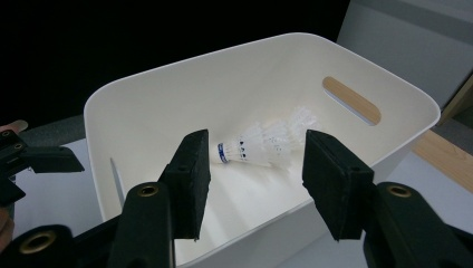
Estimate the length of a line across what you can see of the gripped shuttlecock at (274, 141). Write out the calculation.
Real size ≈ 13.8 cm
Endpoints: (219, 162), (319, 126)
Size in the image = √((319 - 219)² + (162 - 126)²) = 106 px
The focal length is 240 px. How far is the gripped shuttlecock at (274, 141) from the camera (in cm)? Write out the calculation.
Depth = focal length · real size / size in the image = 240 · 13.8 / 106 = 31.2 cm
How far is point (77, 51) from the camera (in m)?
0.919
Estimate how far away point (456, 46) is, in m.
1.054
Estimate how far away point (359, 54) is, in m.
1.430
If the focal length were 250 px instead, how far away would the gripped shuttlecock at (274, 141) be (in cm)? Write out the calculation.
Depth = focal length · real size / size in the image = 250 · 13.8 / 106 = 32.5 cm
